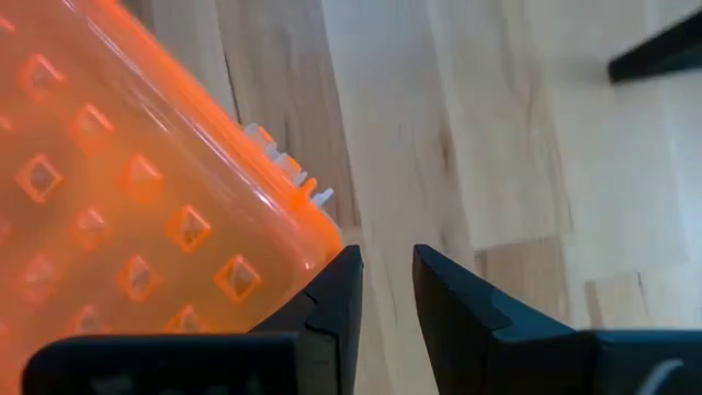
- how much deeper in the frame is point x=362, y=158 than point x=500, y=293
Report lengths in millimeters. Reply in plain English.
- Around 77 millimeters, I think.
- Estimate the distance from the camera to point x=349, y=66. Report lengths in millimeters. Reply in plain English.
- I'd estimate 150 millimeters.
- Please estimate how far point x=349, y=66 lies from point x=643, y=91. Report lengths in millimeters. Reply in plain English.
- roughly 127 millimeters
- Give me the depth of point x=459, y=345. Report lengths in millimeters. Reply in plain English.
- It's 72 millimeters away.
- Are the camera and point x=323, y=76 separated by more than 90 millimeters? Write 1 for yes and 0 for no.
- 1
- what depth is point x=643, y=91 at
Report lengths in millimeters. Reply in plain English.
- About 152 millimeters.
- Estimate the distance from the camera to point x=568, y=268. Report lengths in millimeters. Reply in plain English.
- About 152 millimeters from the camera.
